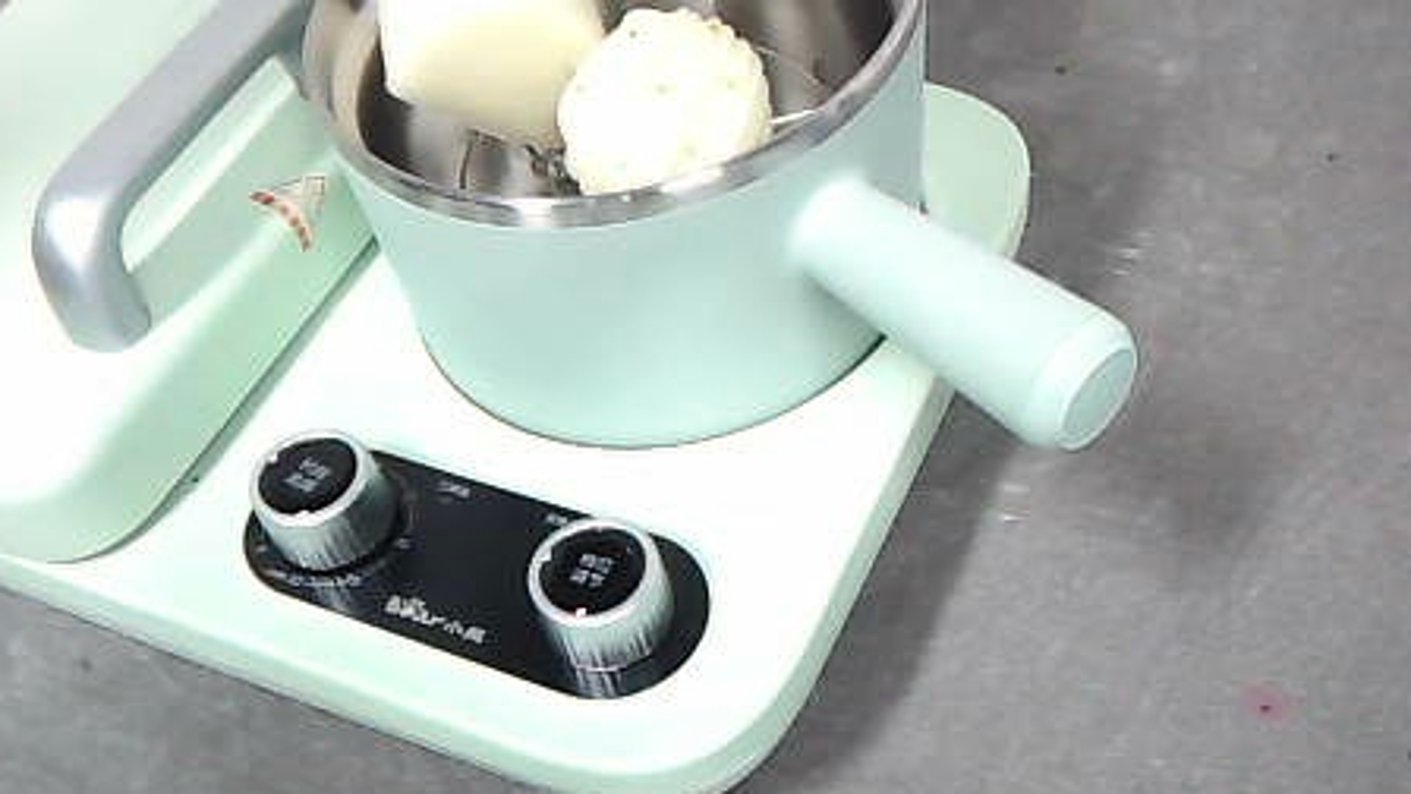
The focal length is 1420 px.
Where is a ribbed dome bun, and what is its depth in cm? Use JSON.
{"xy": [662, 96], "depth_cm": 34.4}
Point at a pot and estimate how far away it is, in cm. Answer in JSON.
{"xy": [612, 294], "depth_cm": 33.5}
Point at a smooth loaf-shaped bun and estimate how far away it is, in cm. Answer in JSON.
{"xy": [486, 17], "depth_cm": 36.2}
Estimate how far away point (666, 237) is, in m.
0.324
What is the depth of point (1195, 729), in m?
0.375
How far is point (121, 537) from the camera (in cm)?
38.5
